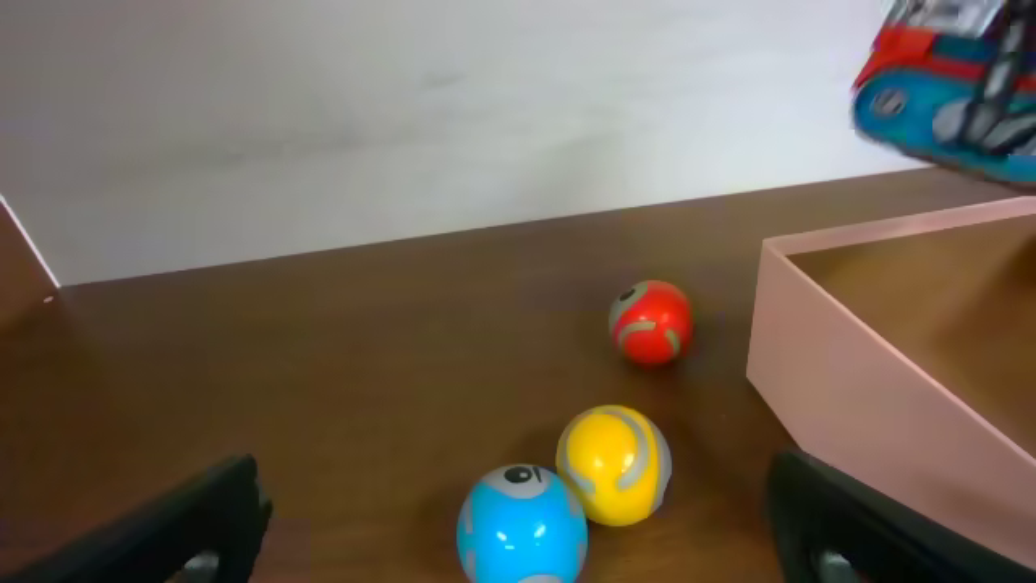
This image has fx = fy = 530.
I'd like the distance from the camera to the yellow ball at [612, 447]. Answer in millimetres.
250 millimetres
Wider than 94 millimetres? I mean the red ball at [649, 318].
no
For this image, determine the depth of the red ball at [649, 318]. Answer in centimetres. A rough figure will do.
35 centimetres
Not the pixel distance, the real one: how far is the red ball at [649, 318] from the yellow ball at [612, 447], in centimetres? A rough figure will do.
12 centimetres
